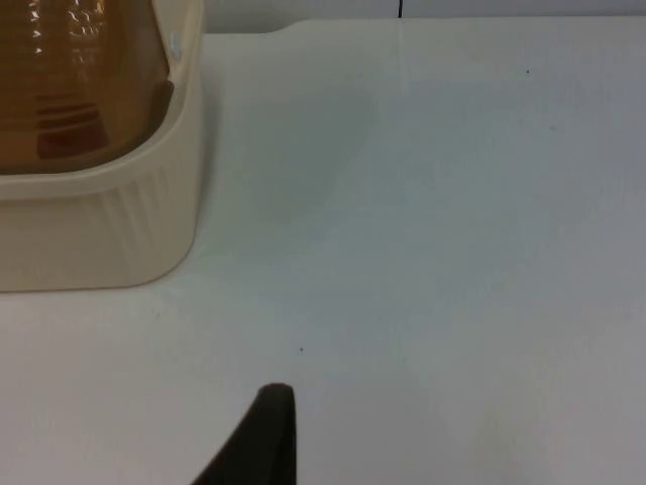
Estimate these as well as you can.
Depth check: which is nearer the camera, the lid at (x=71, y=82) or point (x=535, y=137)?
The lid at (x=71, y=82)
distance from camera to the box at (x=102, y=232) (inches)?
16.4 inches
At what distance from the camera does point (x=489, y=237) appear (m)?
0.502 meters
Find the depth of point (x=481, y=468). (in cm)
37.9 centimeters
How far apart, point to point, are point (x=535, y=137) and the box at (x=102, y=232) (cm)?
39.9 centimeters
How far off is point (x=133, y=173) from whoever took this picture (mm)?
380 millimeters
